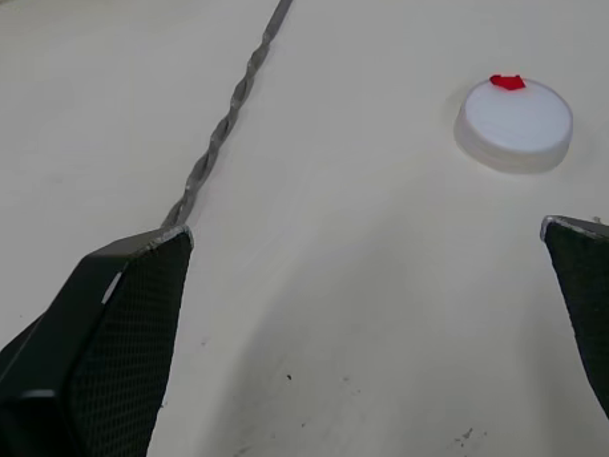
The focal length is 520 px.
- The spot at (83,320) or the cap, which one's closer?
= spot at (83,320)
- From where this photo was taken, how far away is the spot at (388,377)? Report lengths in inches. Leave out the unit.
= 5.2
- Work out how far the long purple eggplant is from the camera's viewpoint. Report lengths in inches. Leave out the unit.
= not in the image
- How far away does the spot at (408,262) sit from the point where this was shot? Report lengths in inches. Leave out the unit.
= 5.9
